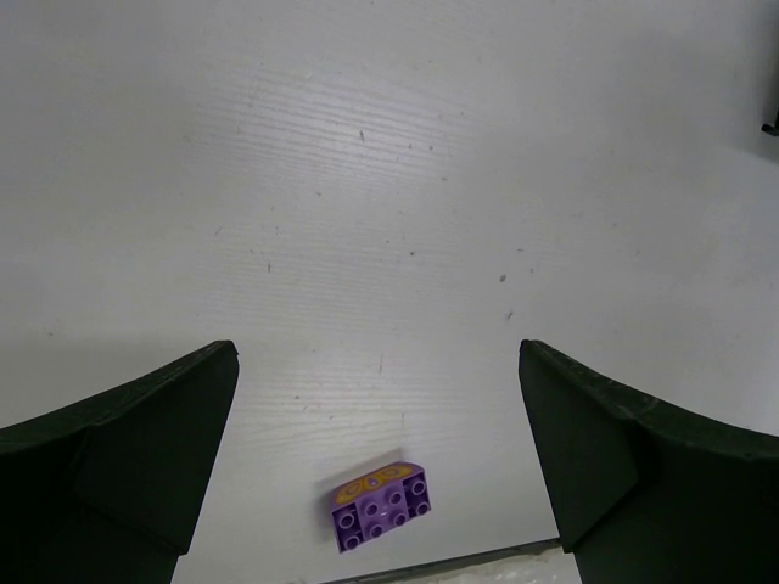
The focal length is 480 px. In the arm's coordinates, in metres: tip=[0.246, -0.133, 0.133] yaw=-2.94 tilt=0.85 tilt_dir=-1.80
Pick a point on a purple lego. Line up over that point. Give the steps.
Purple lego: at (374, 504)
Going straight down, the gripper lands at: (287, 300)
Gap right in the picture ~ 0.041 m
Gap up in the picture ~ -0.122 m
Picture right, in the arm's axes = (cos(yaw), sin(yaw)) = (cos(-2.94), sin(-2.94)) = (-0.980, -0.200)
Picture up, in the arm's axes = (-sin(yaw), cos(yaw)) = (0.200, -0.980)
Move = gap right * picture right + gap up * picture up = 0.041 * (-0.980, -0.200) + (-0.122) * (0.200, -0.980) = (-0.065, 0.111) m
New position = tip + move = (0.246, -0.133) + (-0.065, 0.111) = (0.181, -0.022) m
Length of the move = sqrt((-0.065)**2 + 0.111**2) = 0.129 m
Lined up already (within 0.02 m)? 0.129 >= 0.02, so no
